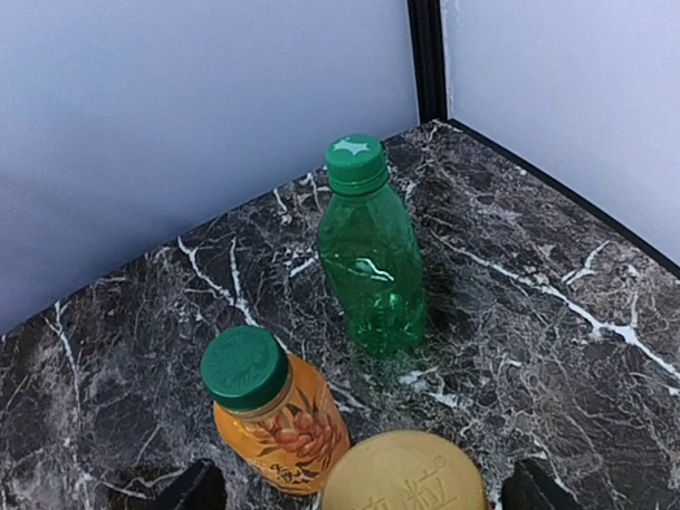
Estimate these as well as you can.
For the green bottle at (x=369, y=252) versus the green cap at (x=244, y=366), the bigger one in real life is the green bottle.
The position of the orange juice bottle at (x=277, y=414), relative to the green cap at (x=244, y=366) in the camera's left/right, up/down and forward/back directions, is 0.012 m to the right, 0.025 m down and 0.009 m forward.
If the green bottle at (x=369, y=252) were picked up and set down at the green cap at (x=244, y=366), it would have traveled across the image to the left.
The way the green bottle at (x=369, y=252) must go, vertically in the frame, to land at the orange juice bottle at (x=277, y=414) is down.
